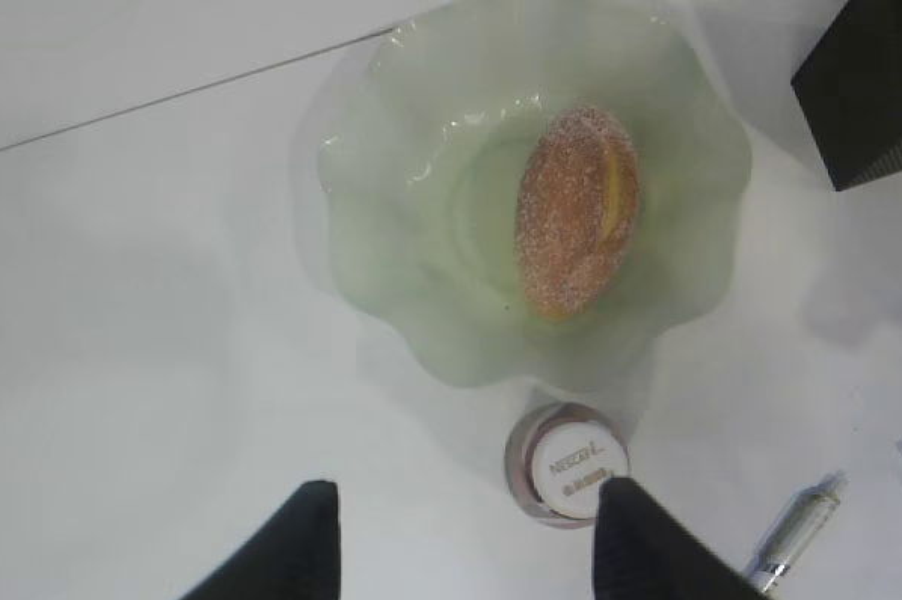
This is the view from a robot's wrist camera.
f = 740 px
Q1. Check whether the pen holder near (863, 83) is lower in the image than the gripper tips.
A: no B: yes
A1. A

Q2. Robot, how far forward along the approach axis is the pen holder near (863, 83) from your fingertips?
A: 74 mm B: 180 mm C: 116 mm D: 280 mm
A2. D

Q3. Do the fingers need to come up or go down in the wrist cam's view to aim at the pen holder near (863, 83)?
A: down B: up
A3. B

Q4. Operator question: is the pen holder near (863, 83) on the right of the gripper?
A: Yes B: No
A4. A

